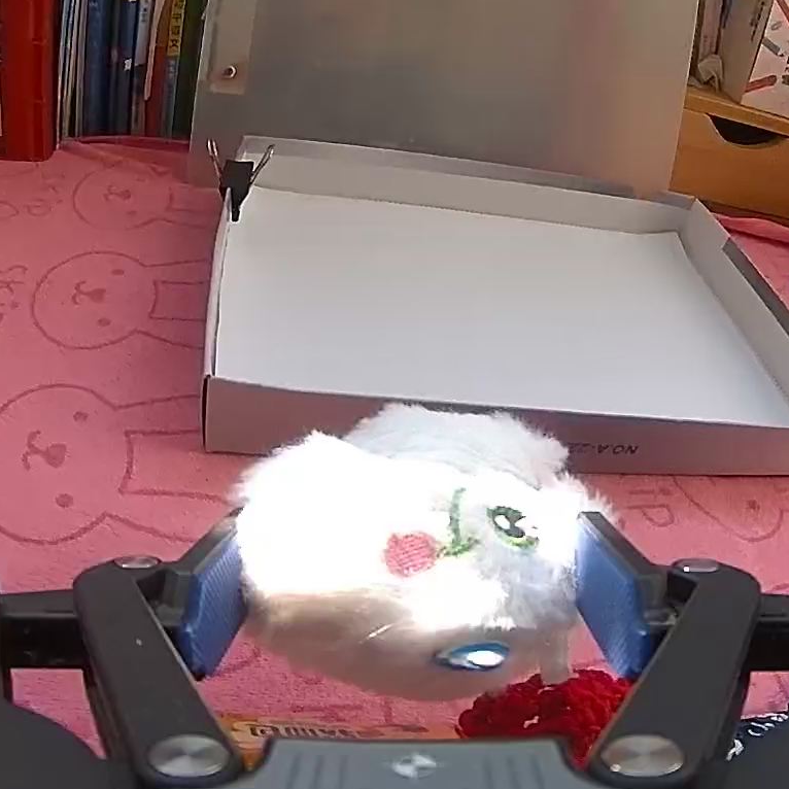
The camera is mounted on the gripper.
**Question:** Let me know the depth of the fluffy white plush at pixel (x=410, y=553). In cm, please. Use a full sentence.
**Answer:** The fluffy white plush at pixel (x=410, y=553) is at a depth of 13.3 cm.

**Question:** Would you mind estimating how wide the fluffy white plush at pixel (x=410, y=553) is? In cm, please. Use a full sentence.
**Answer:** The breadth of the fluffy white plush at pixel (x=410, y=553) is about 6.2 cm.

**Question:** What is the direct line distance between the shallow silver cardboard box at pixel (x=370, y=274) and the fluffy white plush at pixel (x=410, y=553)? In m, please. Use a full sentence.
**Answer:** The actual distance between the shallow silver cardboard box at pixel (x=370, y=274) and the fluffy white plush at pixel (x=410, y=553) is close to 0.273 m.

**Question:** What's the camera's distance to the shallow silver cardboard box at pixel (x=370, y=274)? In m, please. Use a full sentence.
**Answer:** The distance between the lens and the shallow silver cardboard box at pixel (x=370, y=274) is 0.395 m.

